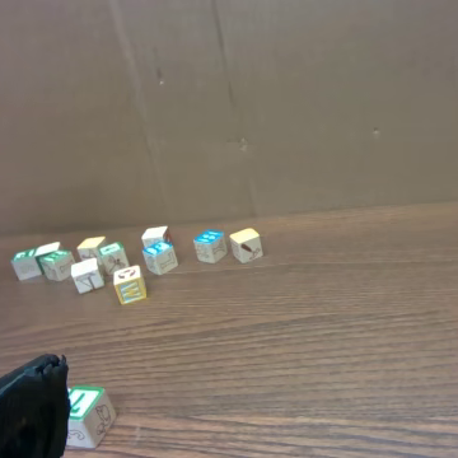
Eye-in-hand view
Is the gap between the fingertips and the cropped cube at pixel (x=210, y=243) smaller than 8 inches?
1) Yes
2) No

2) No

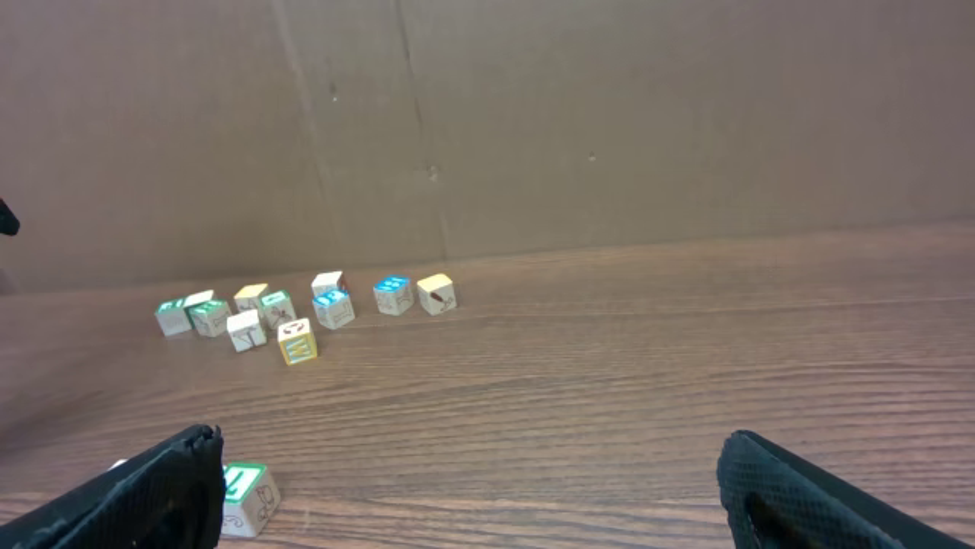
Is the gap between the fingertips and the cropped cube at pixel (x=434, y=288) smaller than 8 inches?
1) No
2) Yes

1) No

